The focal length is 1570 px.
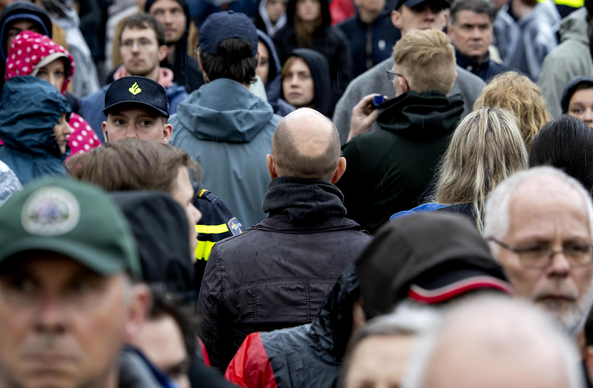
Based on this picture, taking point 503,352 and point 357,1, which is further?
point 357,1

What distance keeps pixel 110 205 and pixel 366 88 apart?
28.7 feet

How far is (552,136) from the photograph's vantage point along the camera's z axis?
7.43 metres

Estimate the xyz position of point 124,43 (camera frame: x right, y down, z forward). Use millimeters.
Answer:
(-1449, -1269, 13264)

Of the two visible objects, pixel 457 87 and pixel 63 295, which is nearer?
pixel 63 295

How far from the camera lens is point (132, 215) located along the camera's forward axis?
4293 mm

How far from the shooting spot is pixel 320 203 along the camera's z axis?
7.09 meters

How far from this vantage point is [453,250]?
13.9 feet

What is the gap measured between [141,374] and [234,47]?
21.7ft

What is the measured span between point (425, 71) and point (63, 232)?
6873 mm

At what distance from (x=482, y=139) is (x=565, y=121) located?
0.41 metres

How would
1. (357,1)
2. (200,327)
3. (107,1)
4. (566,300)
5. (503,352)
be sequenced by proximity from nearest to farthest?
(503,352), (566,300), (200,327), (357,1), (107,1)

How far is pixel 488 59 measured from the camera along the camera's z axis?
1424 centimetres

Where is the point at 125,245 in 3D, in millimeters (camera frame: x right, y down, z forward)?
(-370, 111, 3406)

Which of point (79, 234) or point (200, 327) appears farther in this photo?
point (200, 327)

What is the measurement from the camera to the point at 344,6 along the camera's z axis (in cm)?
2189

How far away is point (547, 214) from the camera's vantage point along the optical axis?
5083 millimetres

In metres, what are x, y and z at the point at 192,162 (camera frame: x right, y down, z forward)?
(-0.39, -0.12, 5.89)

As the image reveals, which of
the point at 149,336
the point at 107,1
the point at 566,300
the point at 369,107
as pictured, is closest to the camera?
the point at 149,336

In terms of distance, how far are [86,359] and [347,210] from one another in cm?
630

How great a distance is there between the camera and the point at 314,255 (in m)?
6.96

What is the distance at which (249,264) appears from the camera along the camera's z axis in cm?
693

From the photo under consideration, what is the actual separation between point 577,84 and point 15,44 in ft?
13.4
